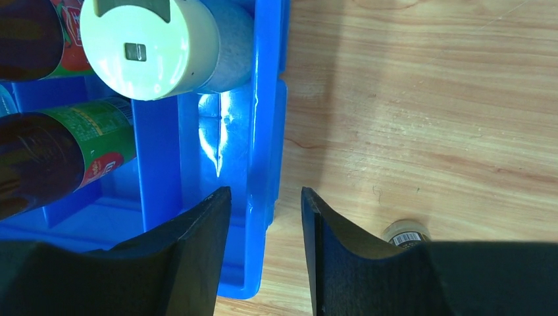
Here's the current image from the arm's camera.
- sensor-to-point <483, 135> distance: 20.7 cm.
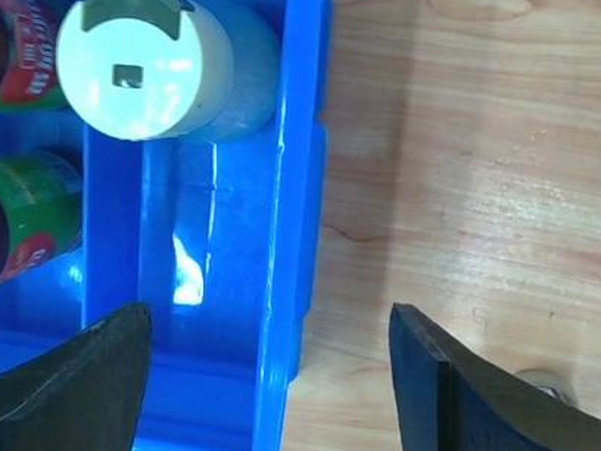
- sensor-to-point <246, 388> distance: 30.1 cm.
